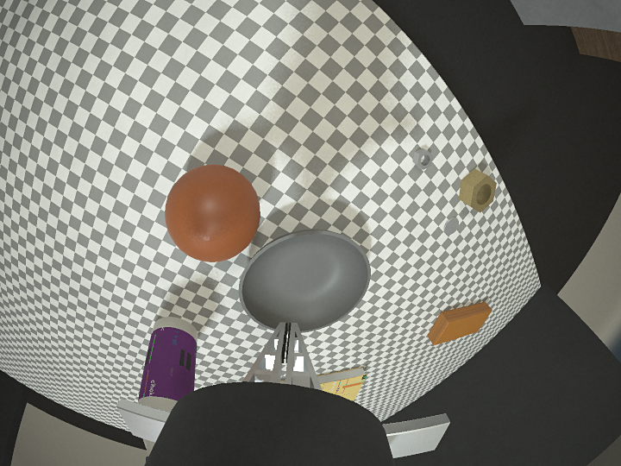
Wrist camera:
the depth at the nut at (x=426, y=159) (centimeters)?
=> That's 22 centimeters.
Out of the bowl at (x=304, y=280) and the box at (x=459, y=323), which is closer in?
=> The bowl, by the look of it.
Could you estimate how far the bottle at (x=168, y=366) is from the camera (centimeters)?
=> 20 centimeters or so.
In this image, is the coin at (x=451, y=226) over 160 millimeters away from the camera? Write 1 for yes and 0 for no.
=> 1
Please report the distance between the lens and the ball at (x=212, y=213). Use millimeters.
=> Looks like 142 millimeters.
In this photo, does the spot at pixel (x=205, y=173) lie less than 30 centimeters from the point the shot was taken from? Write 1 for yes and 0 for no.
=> 1
